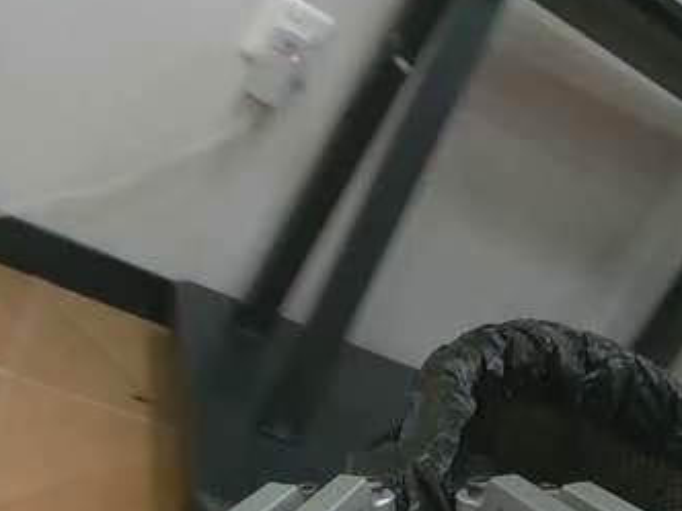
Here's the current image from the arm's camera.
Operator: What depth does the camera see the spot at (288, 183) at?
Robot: 100.3cm
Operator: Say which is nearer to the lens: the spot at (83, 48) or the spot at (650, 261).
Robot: the spot at (83, 48)
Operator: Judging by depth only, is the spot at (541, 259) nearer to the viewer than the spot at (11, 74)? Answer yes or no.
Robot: no
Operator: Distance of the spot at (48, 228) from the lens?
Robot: 96.8cm
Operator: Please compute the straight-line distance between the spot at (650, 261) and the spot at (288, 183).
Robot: 53.7cm
